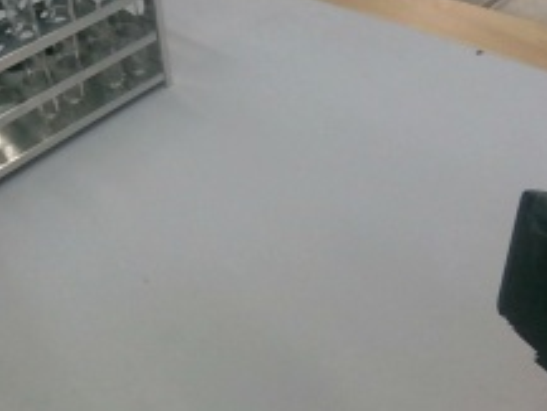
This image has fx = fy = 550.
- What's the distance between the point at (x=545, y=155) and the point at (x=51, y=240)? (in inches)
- 10.8 in.
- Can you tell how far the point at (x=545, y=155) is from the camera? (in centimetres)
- 32.5 cm.
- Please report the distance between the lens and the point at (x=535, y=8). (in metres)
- 1.875 m.
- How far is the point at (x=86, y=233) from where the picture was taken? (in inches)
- 11.1 in.
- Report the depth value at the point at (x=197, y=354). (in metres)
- 0.234 m.
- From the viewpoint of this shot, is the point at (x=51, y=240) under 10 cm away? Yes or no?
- No.
